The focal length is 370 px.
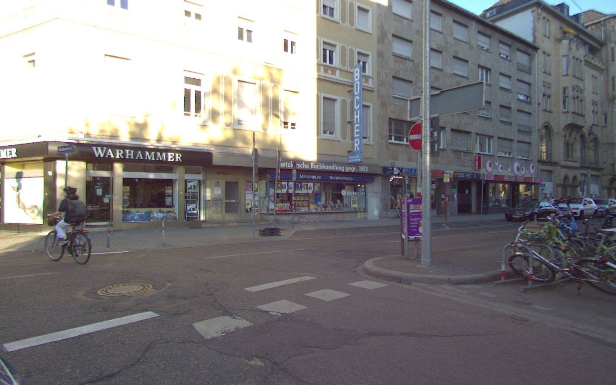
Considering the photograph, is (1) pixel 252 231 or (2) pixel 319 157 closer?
(1) pixel 252 231

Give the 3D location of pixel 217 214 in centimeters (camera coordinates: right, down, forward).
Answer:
(-481, 116, 1938)

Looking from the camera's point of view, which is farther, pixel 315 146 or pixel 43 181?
pixel 315 146

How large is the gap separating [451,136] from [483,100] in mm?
24886

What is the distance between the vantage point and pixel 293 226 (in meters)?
19.5

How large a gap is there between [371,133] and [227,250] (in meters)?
16.5

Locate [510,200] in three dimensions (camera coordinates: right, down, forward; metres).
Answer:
(18.85, 0.68, 34.68)

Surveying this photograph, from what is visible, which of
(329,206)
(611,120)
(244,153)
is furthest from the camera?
(611,120)

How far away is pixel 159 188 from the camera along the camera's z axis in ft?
70.2

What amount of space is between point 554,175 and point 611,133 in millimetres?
14751

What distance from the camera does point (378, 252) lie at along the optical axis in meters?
10.1

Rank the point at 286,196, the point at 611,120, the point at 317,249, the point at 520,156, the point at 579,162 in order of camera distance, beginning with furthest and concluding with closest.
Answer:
1. the point at 611,120
2. the point at 579,162
3. the point at 520,156
4. the point at 286,196
5. the point at 317,249

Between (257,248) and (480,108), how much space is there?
7.10 meters

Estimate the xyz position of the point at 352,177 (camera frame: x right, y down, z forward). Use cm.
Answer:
(279, -89, 2333)

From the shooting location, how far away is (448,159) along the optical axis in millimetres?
29378

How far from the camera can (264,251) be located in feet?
34.1

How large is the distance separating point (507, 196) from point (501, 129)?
6.06 metres

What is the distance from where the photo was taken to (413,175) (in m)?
26.2

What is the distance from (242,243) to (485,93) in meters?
9.03

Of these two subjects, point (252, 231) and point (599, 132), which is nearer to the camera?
point (252, 231)

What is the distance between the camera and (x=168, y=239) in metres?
13.5

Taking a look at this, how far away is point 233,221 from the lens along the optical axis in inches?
783

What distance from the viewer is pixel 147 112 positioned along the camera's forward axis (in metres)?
16.7
